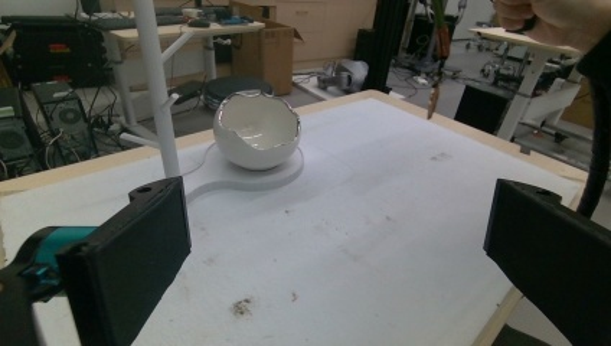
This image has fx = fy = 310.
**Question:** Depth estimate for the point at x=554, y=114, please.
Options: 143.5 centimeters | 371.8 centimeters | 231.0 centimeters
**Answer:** 231.0 centimeters

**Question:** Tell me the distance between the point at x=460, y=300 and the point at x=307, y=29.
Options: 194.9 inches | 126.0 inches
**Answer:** 126.0 inches

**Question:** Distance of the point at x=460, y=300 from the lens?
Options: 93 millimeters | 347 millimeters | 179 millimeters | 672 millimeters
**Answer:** 347 millimeters

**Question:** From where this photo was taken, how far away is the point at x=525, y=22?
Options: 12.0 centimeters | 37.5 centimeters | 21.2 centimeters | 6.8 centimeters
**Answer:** 37.5 centimeters

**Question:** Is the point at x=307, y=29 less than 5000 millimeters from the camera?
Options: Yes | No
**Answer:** Yes

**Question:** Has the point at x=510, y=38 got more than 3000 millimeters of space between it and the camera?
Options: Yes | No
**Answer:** No

